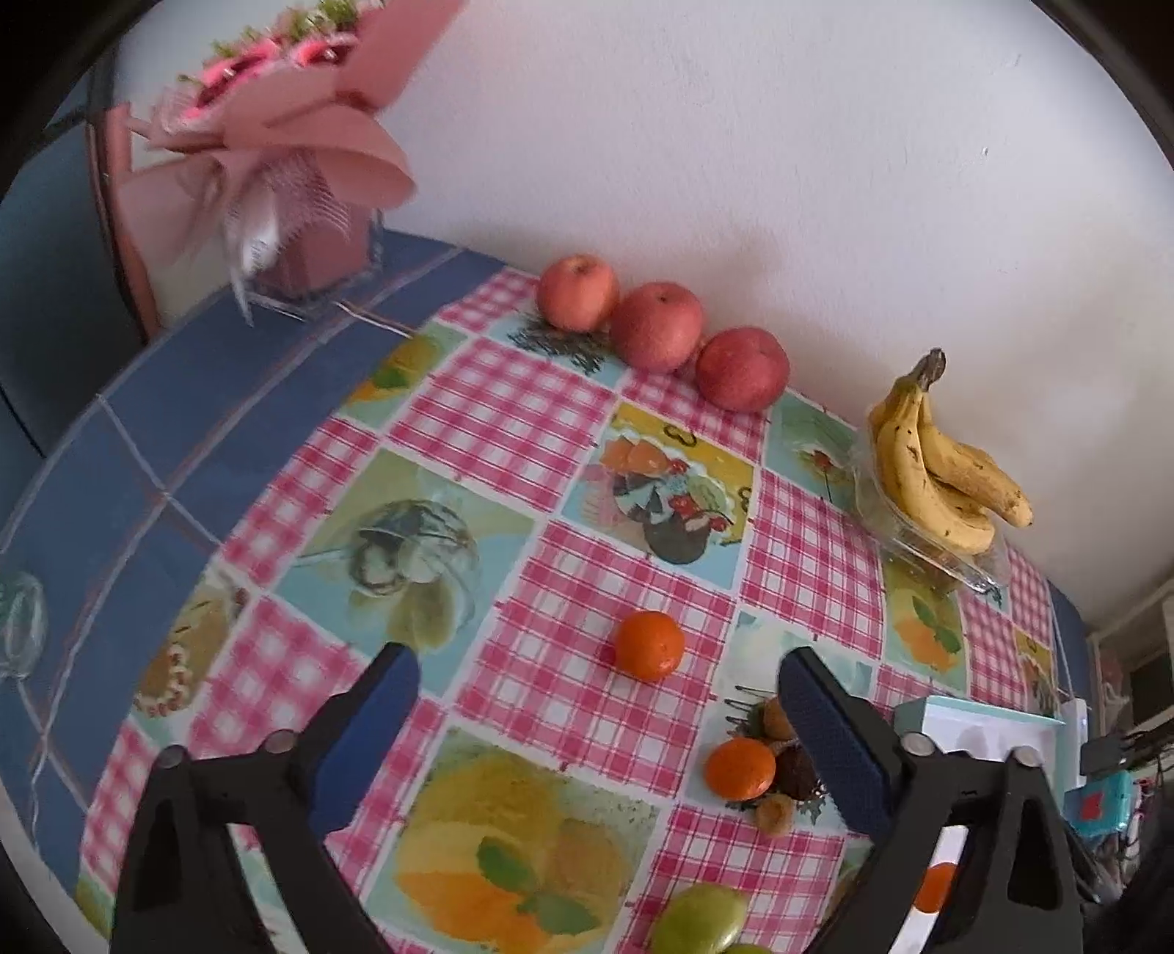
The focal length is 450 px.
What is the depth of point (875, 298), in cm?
30.9
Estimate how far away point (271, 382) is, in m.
0.269
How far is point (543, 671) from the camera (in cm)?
21.8
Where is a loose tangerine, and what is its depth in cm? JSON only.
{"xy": [650, 646], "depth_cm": 20.8}
